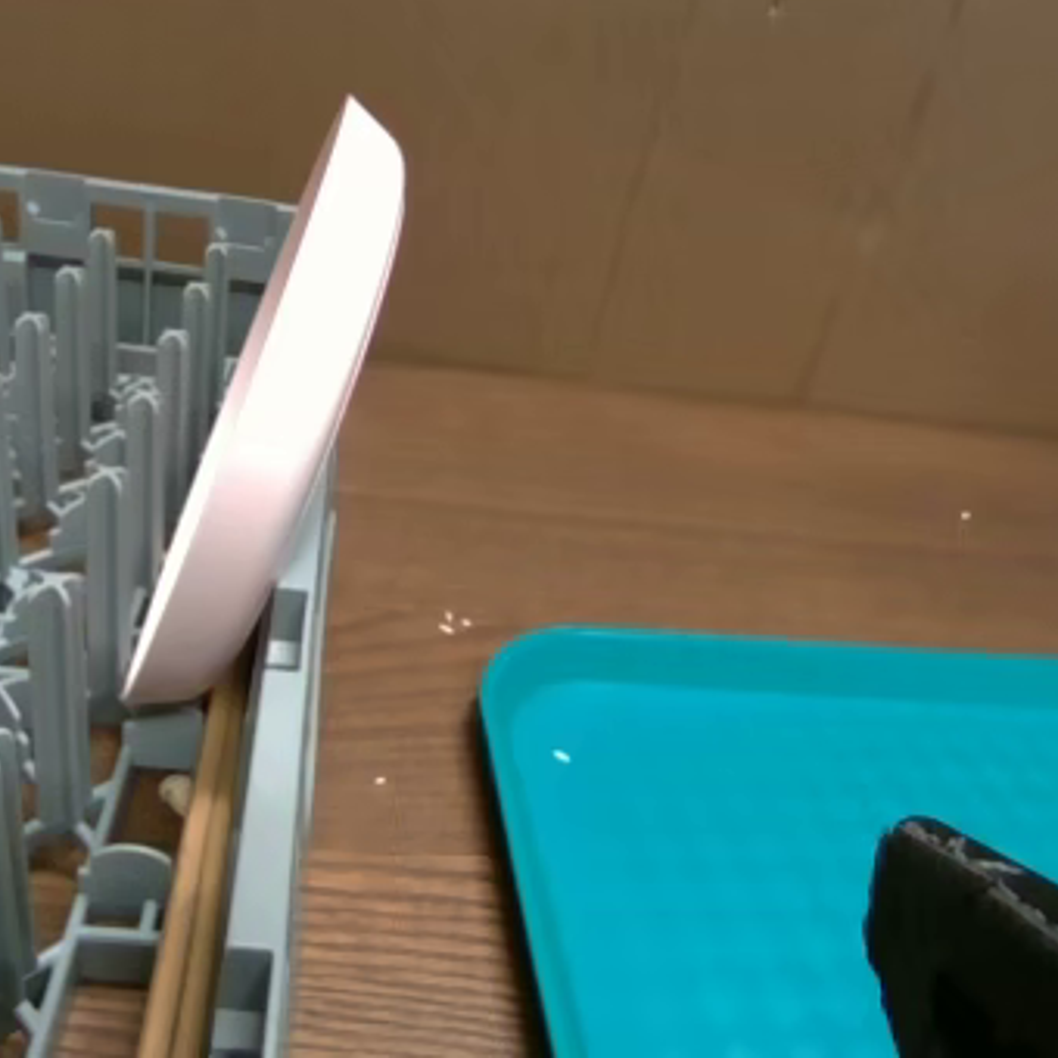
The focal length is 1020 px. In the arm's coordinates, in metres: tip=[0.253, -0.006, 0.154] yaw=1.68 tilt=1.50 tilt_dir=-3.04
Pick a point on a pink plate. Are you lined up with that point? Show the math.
Pink plate: pixel (275, 430)
Where the gripper would land, going straight down: below the image
Gap right in the image ≈ -0.022 m
Gap up in the image ≈ 0.138 m
Image right, in the arm's axes = (cos(yaw), sin(yaw)) = (cos(1.68), sin(1.68)) = (-0.109, 0.994)
Image up, in the arm's axes = (-sin(yaw), cos(yaw)) = (-0.994, -0.109)
Move = gap right × image right + gap up × image up = -0.022 × (-0.109, 0.994) + 0.138 × (-0.994, -0.109) = (-0.135, -0.037) m
Target = tip + move = (0.253, -0.006) + (-0.135, -0.037) = (0.118, -0.043) m
Distance to move = √((-0.135)² + (-0.037)²) = 0.140 m
Lined up (within 0.02 m)? 0.140 ≥ 0.02, so no
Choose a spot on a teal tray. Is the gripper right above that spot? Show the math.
Teal tray: pixel (711, 760)
Where the gripper would land, going straight down: below the image
Gap right in the image ≈ 0.137 m
Gap up in the image ≈ 0.192 m
Image right, in the arm's axes = (cos(yaw), sin(yaw)) = (cos(1.68), sin(1.68)) = (-0.109, 0.994)
Image up, in the arm's axes = (-sin(yaw), cos(yaw)) = (-0.994, -0.109)
Move = gap right × image right + gap up × image up = 0.137 × (-0.109, 0.994) + 0.192 × (-0.994, -0.109) = (-0.206, 0.115) m
Target = tip + move = (0.253, -0.006) + (-0.206, 0.115) = (0.047, 0.109) m
Distance to move = √((-0.206)² + 0.115²) = 0.236 m
Lined up (within 0.02 m)? 0.236 ≥ 0.02, so no
